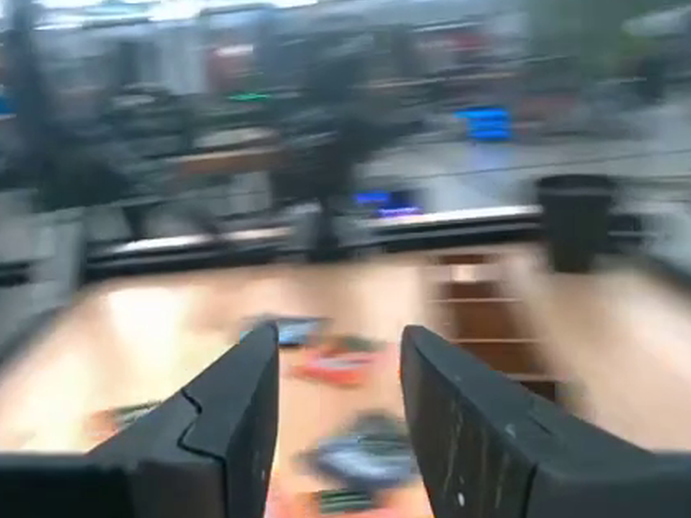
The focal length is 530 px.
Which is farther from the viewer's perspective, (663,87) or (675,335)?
(663,87)

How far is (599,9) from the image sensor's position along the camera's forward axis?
3207 mm

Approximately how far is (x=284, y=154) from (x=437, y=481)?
1.759 ft

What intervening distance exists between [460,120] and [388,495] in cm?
314.5

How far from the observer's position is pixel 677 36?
10.568 feet

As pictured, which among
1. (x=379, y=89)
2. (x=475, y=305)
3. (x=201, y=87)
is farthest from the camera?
(x=201, y=87)

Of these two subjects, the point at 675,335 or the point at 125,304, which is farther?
the point at 125,304

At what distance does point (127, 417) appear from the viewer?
0.41m

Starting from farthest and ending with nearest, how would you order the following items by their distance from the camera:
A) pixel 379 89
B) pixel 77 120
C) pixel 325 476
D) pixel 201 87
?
pixel 201 87, pixel 77 120, pixel 379 89, pixel 325 476

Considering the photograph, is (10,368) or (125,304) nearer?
(10,368)

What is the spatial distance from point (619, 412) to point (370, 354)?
0.647 feet

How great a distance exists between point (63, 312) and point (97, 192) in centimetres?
18.2

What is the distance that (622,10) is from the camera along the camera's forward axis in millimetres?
3211

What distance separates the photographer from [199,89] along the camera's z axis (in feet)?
6.93

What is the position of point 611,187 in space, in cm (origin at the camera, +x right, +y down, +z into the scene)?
(29.3, -7.9, 63.0)

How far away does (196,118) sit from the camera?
83.92 inches

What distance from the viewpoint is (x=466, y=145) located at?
10.851 feet

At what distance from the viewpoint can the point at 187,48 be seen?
206.0 cm

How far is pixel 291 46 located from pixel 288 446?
0.44 m

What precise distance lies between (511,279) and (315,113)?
29.6 cm

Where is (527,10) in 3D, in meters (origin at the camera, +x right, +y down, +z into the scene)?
(1.019, -1.406, 3.165)

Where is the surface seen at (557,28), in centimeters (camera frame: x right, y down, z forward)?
(120.3, -132.2, 322.6)

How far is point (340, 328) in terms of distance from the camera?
1.807 ft
